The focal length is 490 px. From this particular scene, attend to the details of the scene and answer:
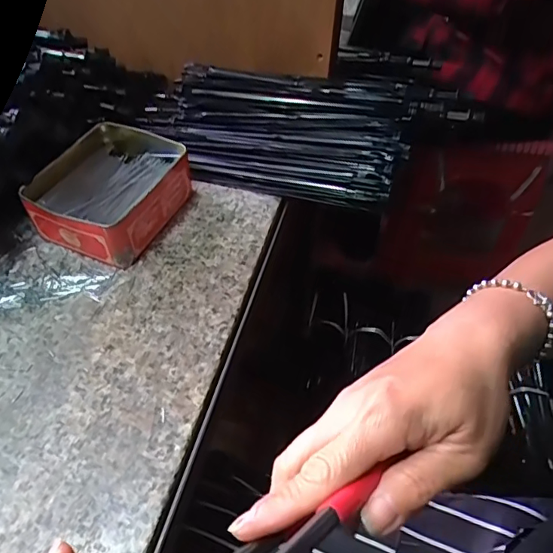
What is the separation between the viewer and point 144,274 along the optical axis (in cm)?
39.8

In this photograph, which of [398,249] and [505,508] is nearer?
[505,508]

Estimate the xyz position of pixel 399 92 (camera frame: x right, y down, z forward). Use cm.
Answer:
(12.0, -18.0, 47.3)

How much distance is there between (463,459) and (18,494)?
0.252 meters

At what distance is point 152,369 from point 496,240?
49.06 inches

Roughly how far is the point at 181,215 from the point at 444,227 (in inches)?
37.00

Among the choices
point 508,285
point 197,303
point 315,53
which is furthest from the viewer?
point 315,53

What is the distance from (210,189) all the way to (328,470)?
322mm

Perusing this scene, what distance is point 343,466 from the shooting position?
19.6cm

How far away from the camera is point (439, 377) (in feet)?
0.717

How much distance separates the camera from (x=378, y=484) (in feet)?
0.662

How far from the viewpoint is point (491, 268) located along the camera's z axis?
1.454 meters

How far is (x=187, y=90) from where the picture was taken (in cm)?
52.1

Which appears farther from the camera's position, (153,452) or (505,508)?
(505,508)

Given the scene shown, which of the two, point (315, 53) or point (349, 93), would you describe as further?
point (315, 53)

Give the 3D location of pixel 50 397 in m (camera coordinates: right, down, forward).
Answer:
(-0.153, 0.082, 0.328)

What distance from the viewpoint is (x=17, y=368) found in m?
0.342

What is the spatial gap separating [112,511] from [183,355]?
10.8 cm

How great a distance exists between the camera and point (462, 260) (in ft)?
4.481

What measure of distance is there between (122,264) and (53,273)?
57mm

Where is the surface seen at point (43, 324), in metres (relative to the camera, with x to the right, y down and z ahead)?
(-0.176, 0.036, 0.367)

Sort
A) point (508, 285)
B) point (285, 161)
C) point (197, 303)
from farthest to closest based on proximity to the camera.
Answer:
1. point (285, 161)
2. point (197, 303)
3. point (508, 285)

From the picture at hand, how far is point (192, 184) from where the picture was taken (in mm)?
466
